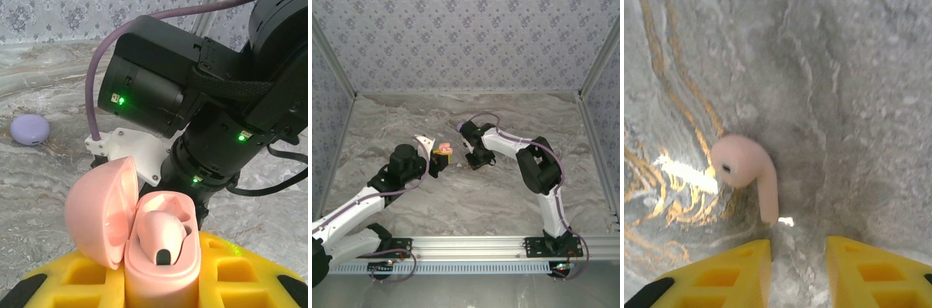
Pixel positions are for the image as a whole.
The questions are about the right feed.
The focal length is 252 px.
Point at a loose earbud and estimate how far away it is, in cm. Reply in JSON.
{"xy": [743, 166], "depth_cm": 7.3}
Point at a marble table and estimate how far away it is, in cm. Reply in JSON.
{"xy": [910, 128], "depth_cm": 7.7}
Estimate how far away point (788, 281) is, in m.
0.100
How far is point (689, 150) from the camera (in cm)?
8.0
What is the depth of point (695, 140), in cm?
7.9
